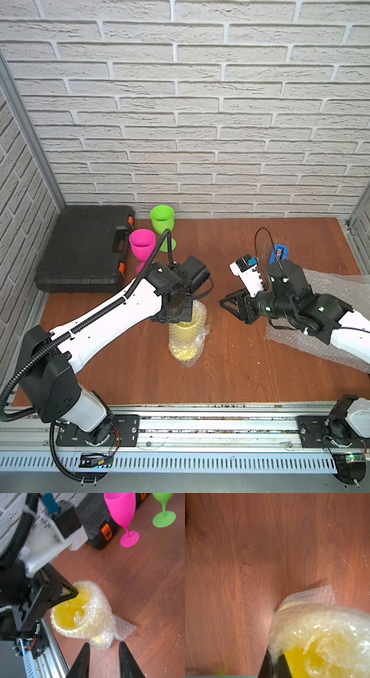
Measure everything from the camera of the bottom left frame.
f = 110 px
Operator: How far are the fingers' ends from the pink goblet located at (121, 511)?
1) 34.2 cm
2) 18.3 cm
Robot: 1
